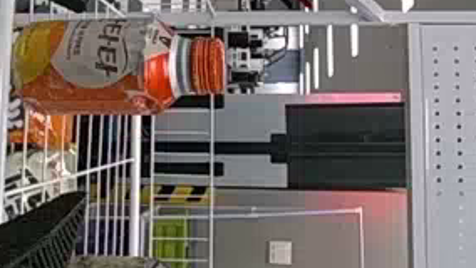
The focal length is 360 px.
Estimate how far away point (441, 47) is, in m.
0.44
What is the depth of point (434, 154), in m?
0.43
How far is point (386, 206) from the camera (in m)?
1.99
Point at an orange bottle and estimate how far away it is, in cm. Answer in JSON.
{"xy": [96, 66], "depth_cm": 21.7}
